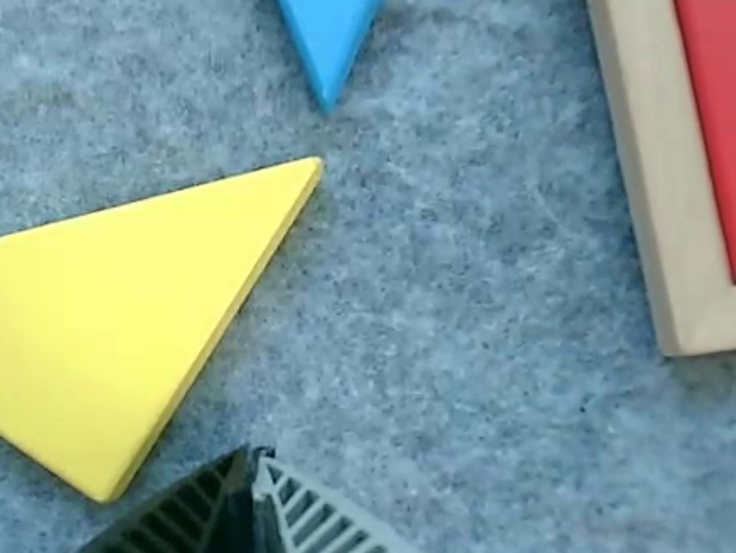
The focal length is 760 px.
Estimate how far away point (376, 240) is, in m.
0.129
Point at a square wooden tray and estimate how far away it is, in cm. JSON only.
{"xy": [642, 204], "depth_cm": 11.7}
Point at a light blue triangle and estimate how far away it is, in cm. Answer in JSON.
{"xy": [329, 4], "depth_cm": 12.3}
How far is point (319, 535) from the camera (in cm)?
9.9
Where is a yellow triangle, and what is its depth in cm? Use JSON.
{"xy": [76, 331], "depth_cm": 12.4}
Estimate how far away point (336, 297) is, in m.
0.129
